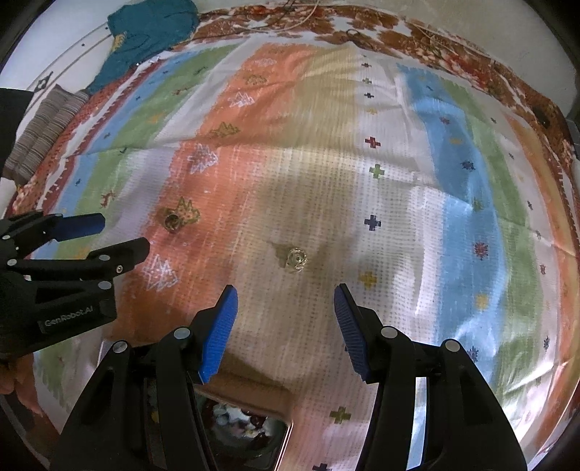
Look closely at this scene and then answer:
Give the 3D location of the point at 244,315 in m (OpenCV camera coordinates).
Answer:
(-0.038, 0.067, 0.180)

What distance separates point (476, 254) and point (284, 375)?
0.23 meters

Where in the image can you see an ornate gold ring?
(296,259)

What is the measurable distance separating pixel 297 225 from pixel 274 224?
0.02m

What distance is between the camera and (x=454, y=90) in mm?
321

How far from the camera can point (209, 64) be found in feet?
1.15

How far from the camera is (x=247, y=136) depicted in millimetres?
253

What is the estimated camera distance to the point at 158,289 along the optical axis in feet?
0.61

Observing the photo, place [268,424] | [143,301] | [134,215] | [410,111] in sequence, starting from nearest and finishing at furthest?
[268,424], [143,301], [134,215], [410,111]

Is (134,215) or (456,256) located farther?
(134,215)

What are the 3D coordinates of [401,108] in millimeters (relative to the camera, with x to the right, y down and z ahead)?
(175, -201, 273)

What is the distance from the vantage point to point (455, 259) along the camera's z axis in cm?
18.4

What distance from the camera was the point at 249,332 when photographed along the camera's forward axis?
0.17 meters

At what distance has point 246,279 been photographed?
19.2 centimetres

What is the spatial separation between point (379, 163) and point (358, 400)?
22.7 cm

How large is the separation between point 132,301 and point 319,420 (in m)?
0.20

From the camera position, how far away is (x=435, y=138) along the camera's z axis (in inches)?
9.77

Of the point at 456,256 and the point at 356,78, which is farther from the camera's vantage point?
the point at 356,78
